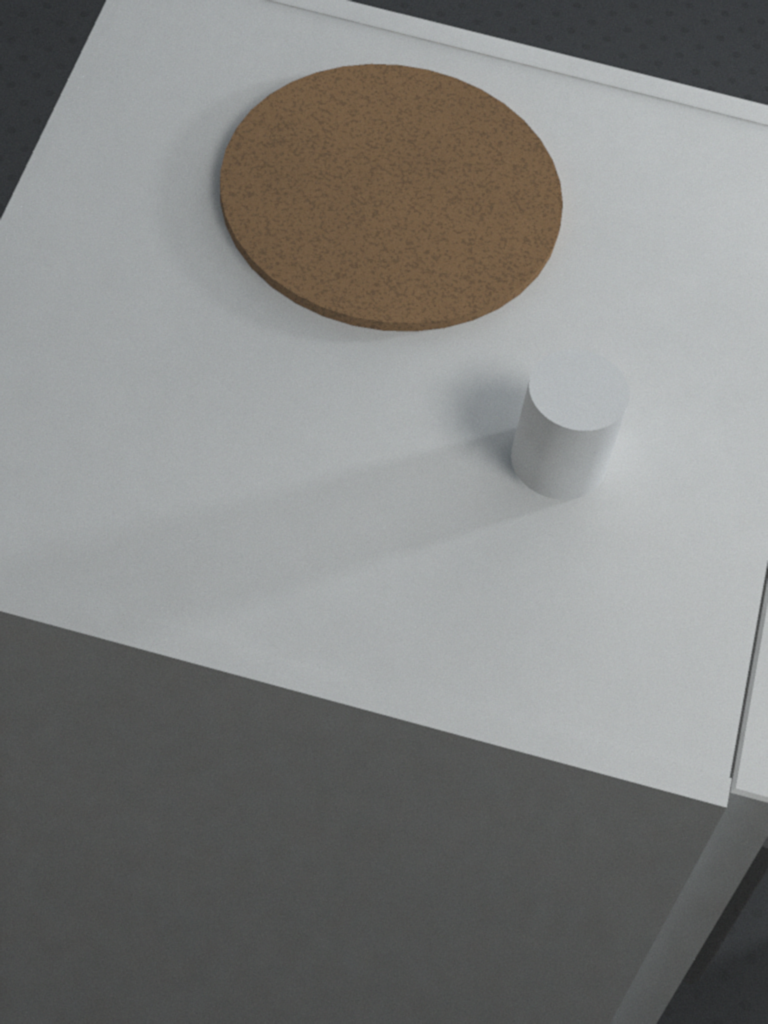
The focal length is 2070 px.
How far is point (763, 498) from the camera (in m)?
0.57
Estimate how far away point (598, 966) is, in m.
0.61
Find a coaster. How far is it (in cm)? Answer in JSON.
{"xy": [390, 197], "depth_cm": 61.2}
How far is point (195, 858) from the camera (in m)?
0.62
